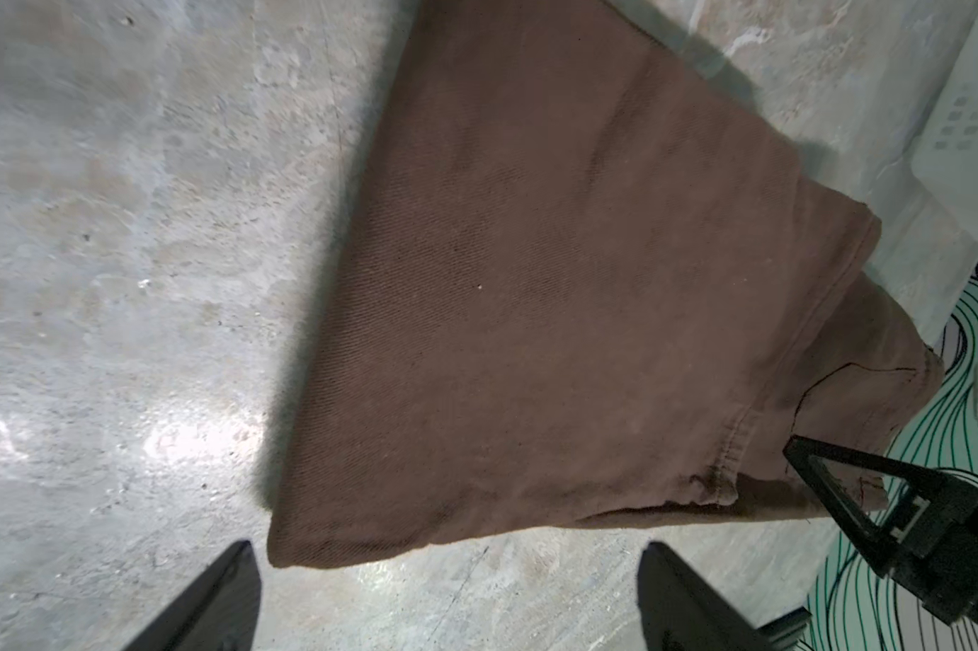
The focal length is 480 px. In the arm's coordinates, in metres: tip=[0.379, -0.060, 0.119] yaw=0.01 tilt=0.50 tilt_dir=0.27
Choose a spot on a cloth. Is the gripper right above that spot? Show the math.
Cloth: at (601, 265)
Going straight down, the gripper lands at: (321, 362)
Offset right in the image ≈ 0.130 m
Offset up in the image ≈ 0.016 m
Image right, in the arm's axes = (cos(yaw), sin(yaw)) = (cos(0.01), sin(0.01)) = (1.000, 0.010)
Image up, in the arm's axes = (-sin(yaw), cos(yaw)) = (-0.010, 1.000)
Move = offset right × image right + offset up × image up = 0.130 × (1.000, 0.010) + 0.016 × (-0.010, 1.000) = (0.130, 0.017) m
Target = tip + move = (0.379, -0.060) + (0.130, 0.017) = (0.509, -0.043) m
Distance to move = √(0.130² + 0.017²) = 0.131 m
Lined up (within 0.02 m)? 0.131 ≥ 0.02, so no
